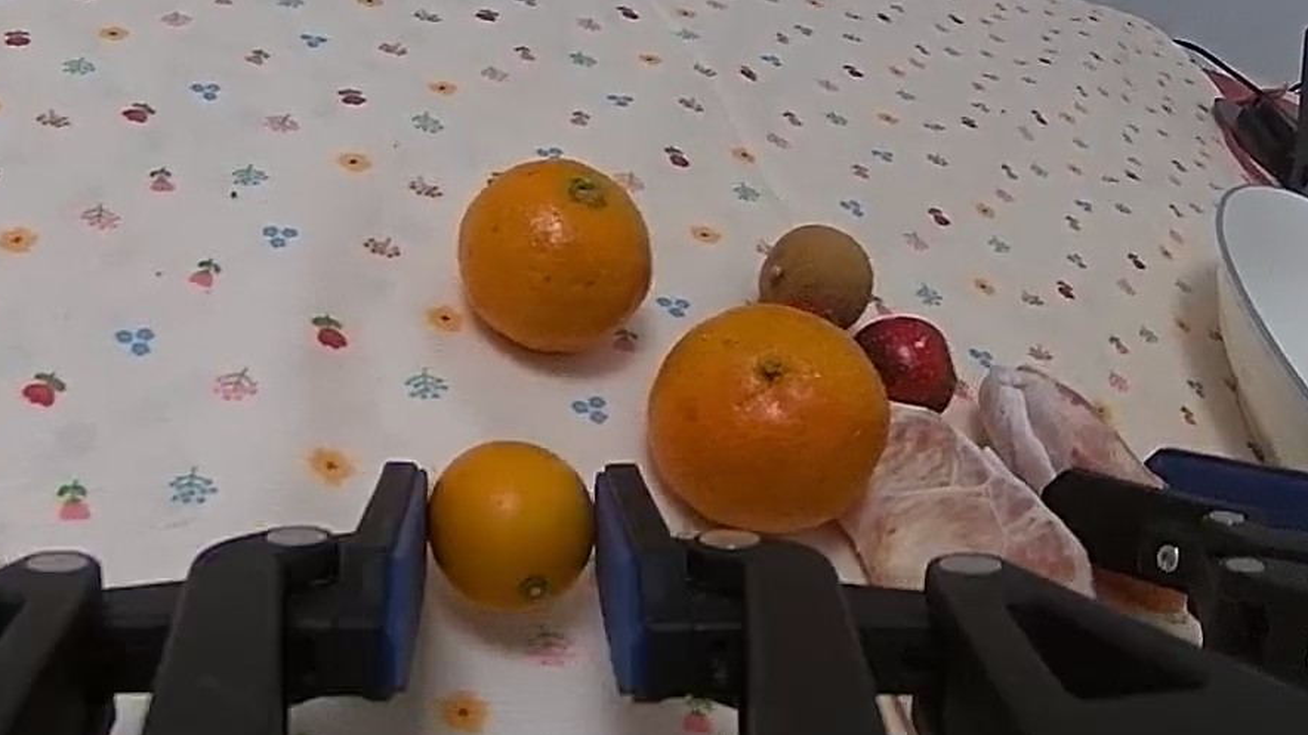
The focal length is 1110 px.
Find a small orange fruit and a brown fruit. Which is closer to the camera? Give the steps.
Small orange fruit: pixel (770, 413), depth ≈ 17.9 cm
Brown fruit: pixel (820, 265), depth ≈ 23.7 cm
Comparison: 17.9 < 23.7
Answer: small orange fruit
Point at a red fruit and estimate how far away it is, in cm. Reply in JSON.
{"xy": [910, 360], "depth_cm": 21.9}
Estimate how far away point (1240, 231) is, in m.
0.31
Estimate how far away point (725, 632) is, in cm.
10.2
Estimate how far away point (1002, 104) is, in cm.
39.9
